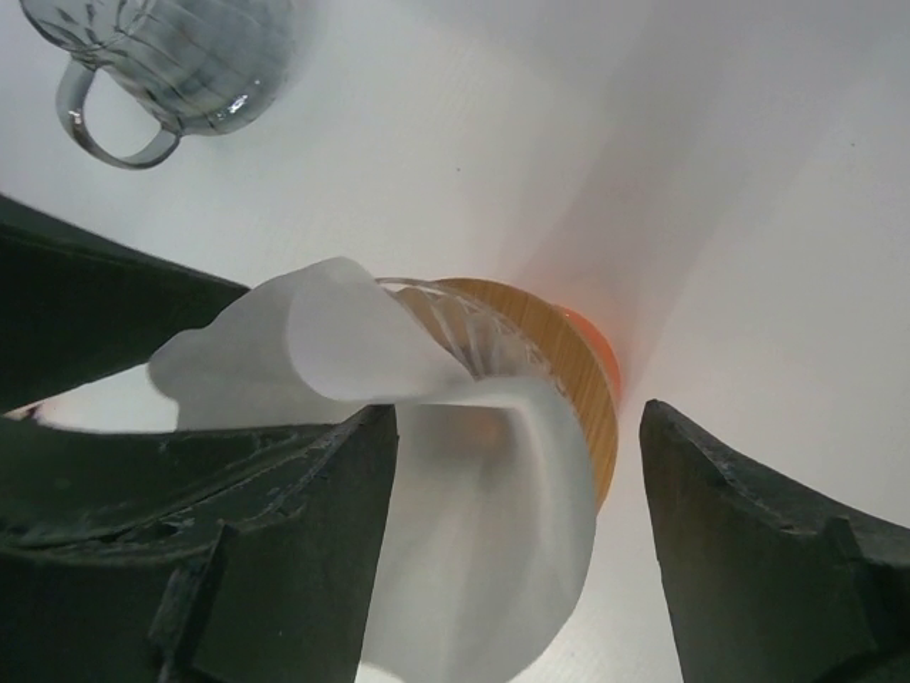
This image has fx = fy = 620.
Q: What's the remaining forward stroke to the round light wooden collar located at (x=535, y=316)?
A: 4.6 centimetres
